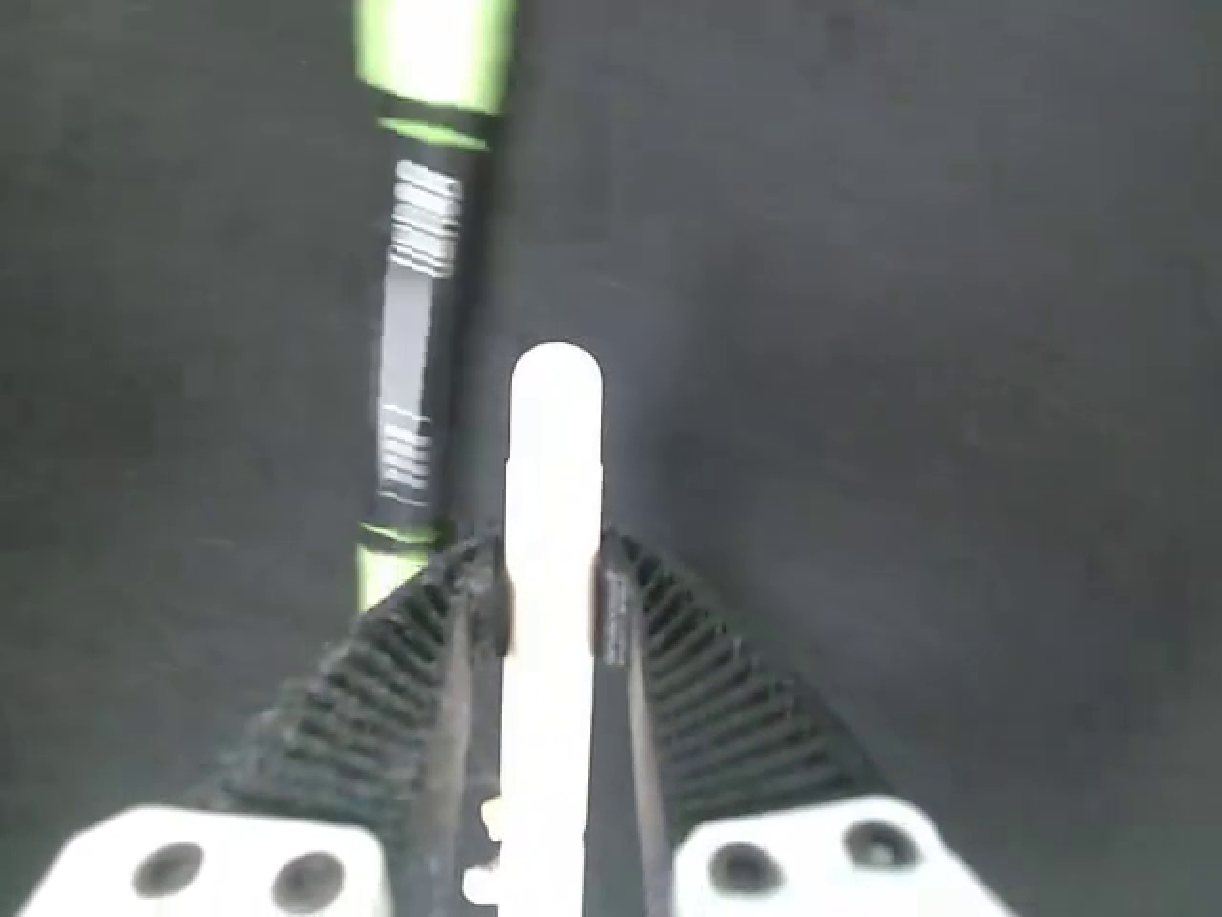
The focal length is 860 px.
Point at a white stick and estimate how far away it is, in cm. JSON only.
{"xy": [556, 461], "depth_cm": 11.8}
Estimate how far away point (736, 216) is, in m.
0.144
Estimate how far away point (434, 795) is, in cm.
9.1
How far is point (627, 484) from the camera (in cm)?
15.9
